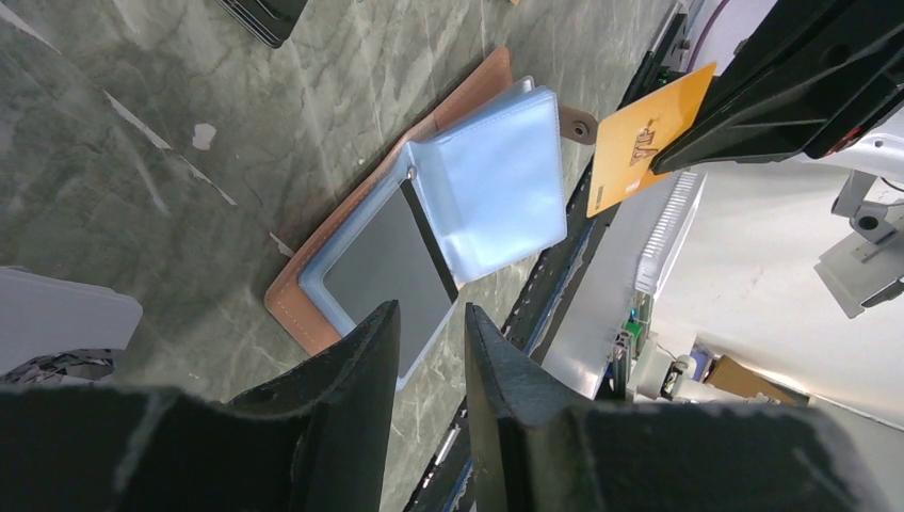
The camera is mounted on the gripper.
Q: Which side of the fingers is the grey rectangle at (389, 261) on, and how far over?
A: left by 1.9 centimetres
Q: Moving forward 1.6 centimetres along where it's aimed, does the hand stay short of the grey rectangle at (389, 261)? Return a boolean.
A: true
